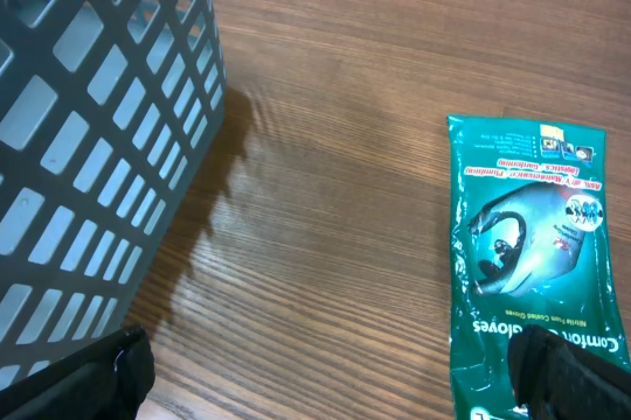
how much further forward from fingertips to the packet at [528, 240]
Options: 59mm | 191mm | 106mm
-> 191mm
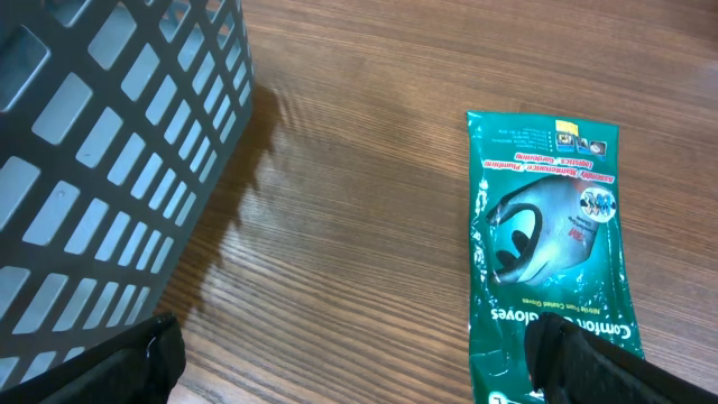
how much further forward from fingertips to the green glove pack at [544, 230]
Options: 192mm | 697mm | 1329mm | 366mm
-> 192mm
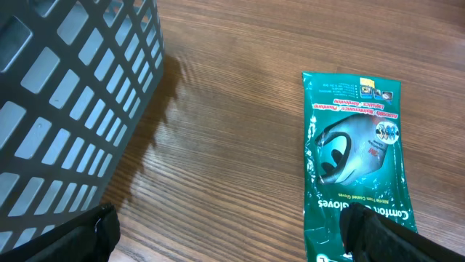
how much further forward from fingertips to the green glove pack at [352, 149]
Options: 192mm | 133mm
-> 192mm
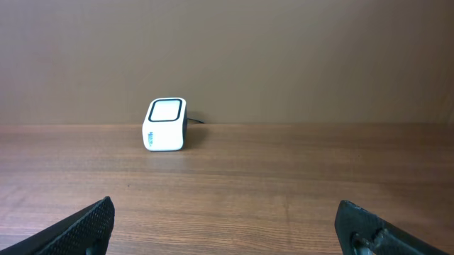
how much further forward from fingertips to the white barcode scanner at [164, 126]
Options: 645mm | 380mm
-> 380mm
